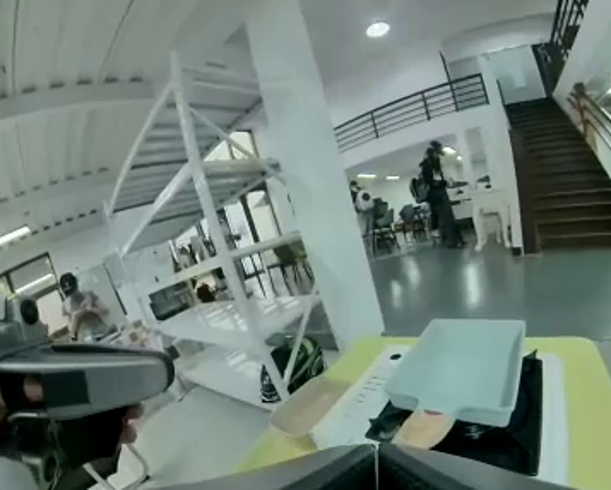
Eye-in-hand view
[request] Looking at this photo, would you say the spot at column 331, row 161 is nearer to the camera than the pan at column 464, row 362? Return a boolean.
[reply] false
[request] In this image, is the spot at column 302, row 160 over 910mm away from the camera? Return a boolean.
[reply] true
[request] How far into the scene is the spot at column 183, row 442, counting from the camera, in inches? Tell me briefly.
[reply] Looking through the camera, the spot at column 183, row 442 is about 58.6in away.
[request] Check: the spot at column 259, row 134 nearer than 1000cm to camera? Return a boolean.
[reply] true
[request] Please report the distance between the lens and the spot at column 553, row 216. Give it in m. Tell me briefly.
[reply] From where the picture was taken, the spot at column 553, row 216 is about 2.023m away.
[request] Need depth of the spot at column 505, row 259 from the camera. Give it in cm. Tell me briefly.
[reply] The spot at column 505, row 259 has a depth from the camera of 211.7cm.
